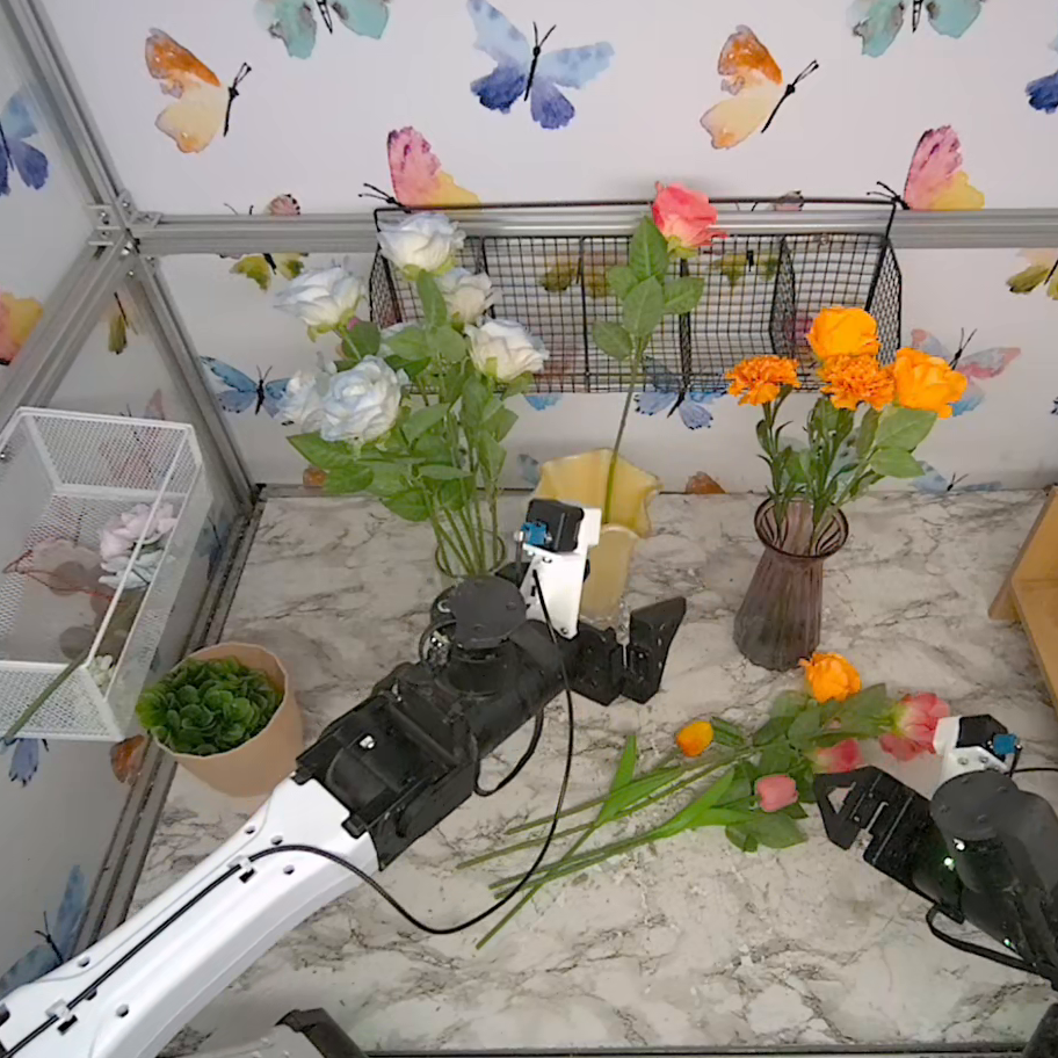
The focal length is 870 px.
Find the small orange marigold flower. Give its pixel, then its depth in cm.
(756, 379), 84.9 cm
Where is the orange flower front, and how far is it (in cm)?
(848, 381), 81.9 cm
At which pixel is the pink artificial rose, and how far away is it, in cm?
(652, 279), 85.2 cm
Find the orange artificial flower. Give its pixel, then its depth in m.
(925, 386), 0.814 m
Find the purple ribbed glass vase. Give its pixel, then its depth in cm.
(778, 615), 99.7 cm
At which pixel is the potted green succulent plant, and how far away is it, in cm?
(229, 715), 87.7 cm
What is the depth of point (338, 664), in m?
1.060
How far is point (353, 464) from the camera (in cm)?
84.3
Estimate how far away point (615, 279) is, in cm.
87.1
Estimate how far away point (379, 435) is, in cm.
77.9
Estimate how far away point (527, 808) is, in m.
0.938
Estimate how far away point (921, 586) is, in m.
1.138
